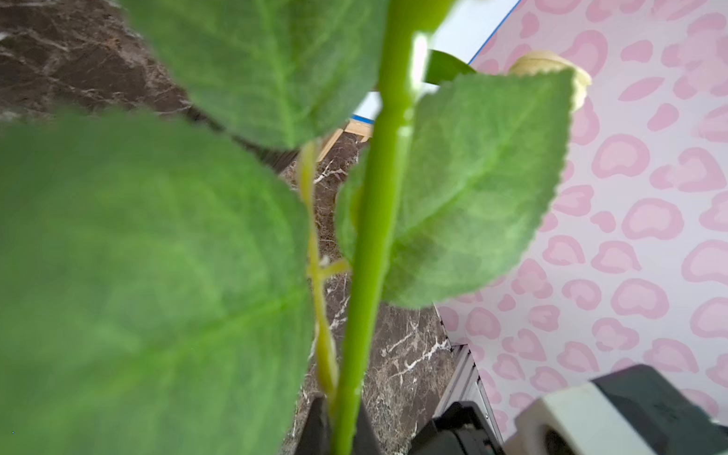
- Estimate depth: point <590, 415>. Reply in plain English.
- The camera depth at point <590, 415> is 103 mm.
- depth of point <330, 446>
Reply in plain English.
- The distance between the camera and point <330, 446> comes out to 69 mm.
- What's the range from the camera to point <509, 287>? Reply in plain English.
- In camera coordinates, point <509, 287> has a depth of 696 mm.
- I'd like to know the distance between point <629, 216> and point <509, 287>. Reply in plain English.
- The distance of point <629, 216> from point <509, 287> is about 232 mm.
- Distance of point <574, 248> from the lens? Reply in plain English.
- Seen from the camera, point <574, 248> lies at a depth of 629 mm.
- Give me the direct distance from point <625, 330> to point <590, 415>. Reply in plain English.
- Point <625, 330> and point <590, 415> are 667 mm apart.
